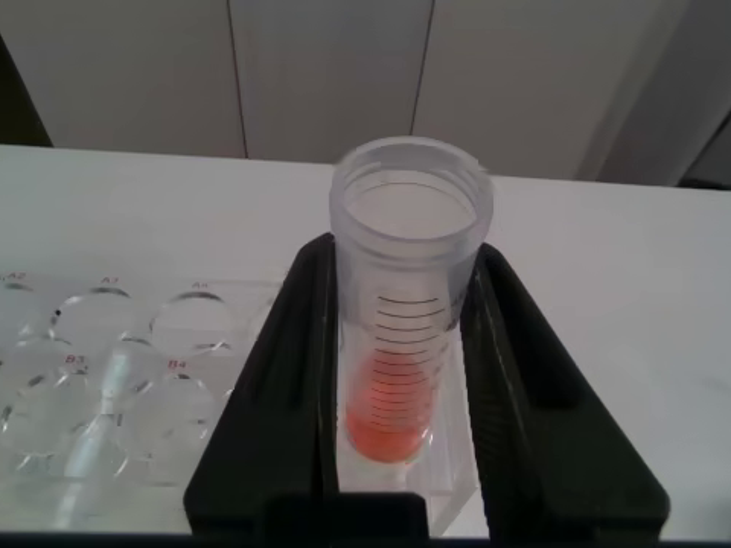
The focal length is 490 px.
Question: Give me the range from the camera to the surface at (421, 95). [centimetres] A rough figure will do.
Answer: 102 cm.

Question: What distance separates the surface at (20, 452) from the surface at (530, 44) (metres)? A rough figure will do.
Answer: They're about 0.91 m apart.

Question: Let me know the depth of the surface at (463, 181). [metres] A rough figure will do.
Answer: Depth: 0.11 m.

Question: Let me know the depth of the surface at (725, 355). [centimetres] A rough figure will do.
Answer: The surface at (725, 355) sits about 27 cm away.

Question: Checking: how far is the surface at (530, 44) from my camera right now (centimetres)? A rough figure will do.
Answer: Somewhere near 85 cm.

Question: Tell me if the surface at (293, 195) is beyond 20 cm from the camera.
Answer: yes

